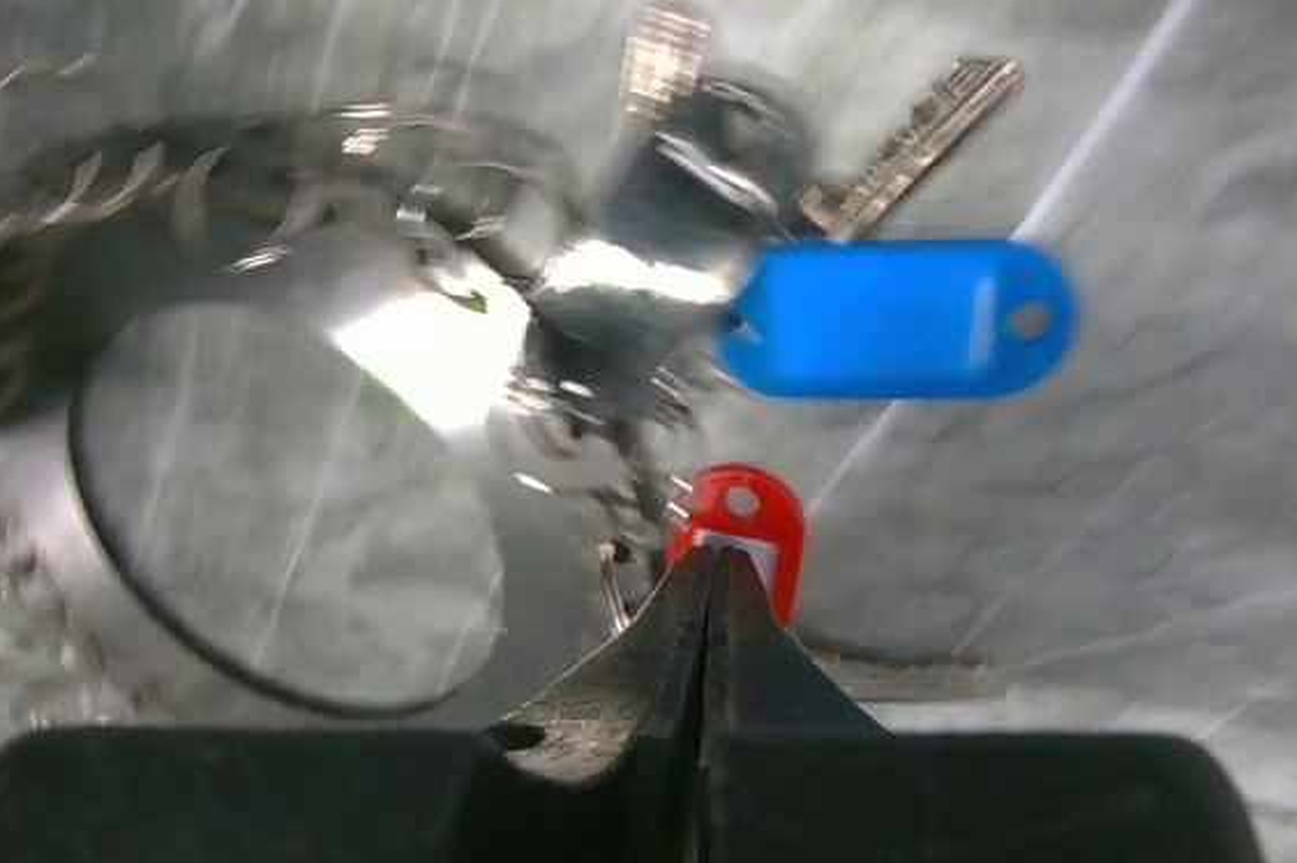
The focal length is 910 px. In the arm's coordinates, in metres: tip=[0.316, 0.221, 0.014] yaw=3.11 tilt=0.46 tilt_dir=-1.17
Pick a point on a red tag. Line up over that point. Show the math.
Red tag: pixel (741, 520)
Spot straight below the gripper: (717, 562)
Gap right in the image ~ 0.005 m
Gap up in the image ~ 0.009 m
Image right, in the arm's axes = (cos(yaw), sin(yaw)) = (cos(3.11), sin(3.11)) = (-1.000, 0.032)
Image up, in the arm's axes = (-sin(yaw), cos(yaw)) = (-0.032, -1.000)
Move = gap right * image right + gap up * image up = 0.005 * (-1.000, 0.032) + 0.009 * (-0.032, -1.000) = (-0.005, -0.009) m
New position = tip + move = (0.316, 0.221) + (-0.005, -0.009) = (0.311, 0.212) m
Length of the move = sqrt((-0.005)**2 + (-0.009)**2) = 0.010 m
Lined up already (within 0.02 m)? 0.010 < 0.02, so yes
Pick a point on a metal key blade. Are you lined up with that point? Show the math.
Metal key blade: pixel (926, 123)
Spot straight below the gripper: (717, 562)
Gap right in the image ~ 0.029 m
Gap up in the image ~ 0.070 m
Image right, in the arm's axes = (cos(yaw), sin(yaw)) = (cos(3.11), sin(3.11)) = (-1.000, 0.032)
Image up, in the arm's axes = (-sin(yaw), cos(yaw)) = (-0.032, -1.000)
Move = gap right * image right + gap up * image up = 0.029 * (-1.000, 0.032) + 0.070 * (-0.032, -1.000) = (-0.031, -0.069) m
New position = tip + move = (0.316, 0.221) + (-0.031, -0.069) = (0.285, 0.152) m
Length of the move = sqrt((-0.031)**2 + (-0.069)**2) = 0.076 m
Lined up (within 0.02 m)? 0.076 >= 0.02, so no
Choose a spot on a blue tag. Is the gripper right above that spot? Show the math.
Blue tag: pixel (896, 317)
Spot straight below the gripper: (717, 562)
Gap right in the image ~ 0.028 m
Gap up in the image ~ 0.047 m
Image right, in the arm's axes = (cos(yaw), sin(yaw)) = (cos(3.11), sin(3.11)) = (-1.000, 0.032)
Image up, in the arm's axes = (-sin(yaw), cos(yaw)) = (-0.032, -1.000)
Move = gap right * image right + gap up * image up = 0.028 * (-1.000, 0.032) + 0.047 * (-0.032, -1.000) = (-0.030, -0.046) m
New position = tip + move = (0.316, 0.221) + (-0.030, -0.046) = (0.286, 0.175) m
Length of the move = sqrt((-0.030)**2 + (-0.046)**2) = 0.055 m
Lined up (within 0.02 m)? 0.055 >= 0.02, so no
